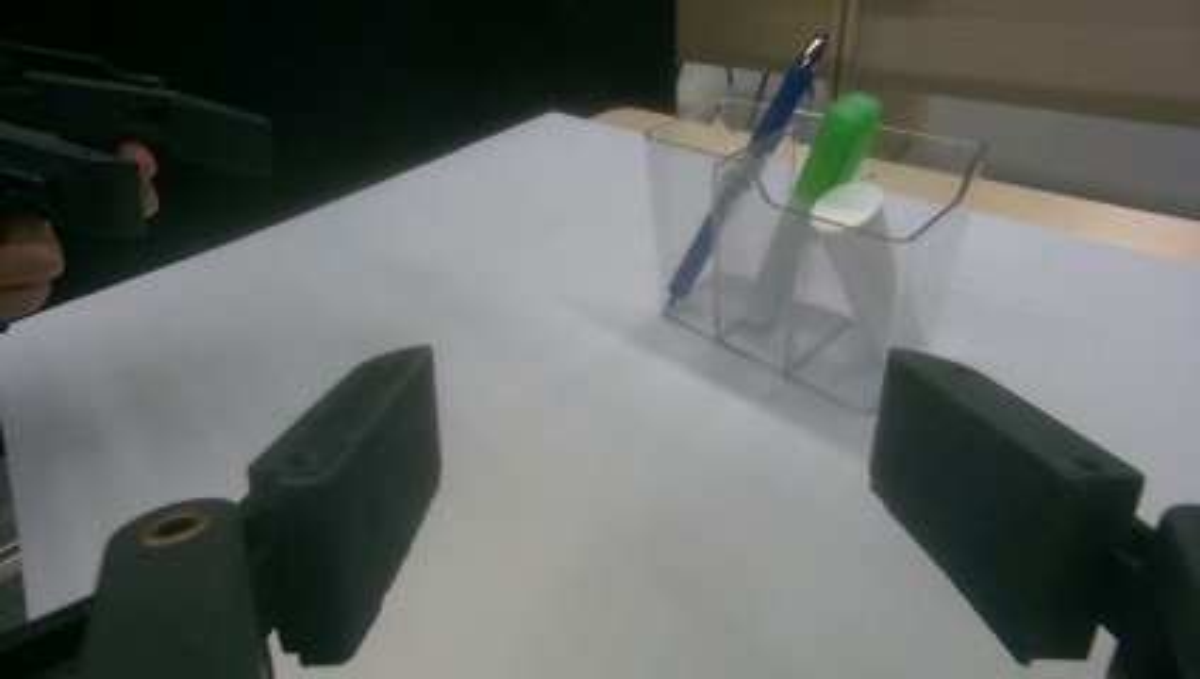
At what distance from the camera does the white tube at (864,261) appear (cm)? 22.4
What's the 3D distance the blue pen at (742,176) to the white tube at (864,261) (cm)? 5.9
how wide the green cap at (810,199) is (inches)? 0.7
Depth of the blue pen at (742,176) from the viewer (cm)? 24.7
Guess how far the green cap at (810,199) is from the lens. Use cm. 25.1
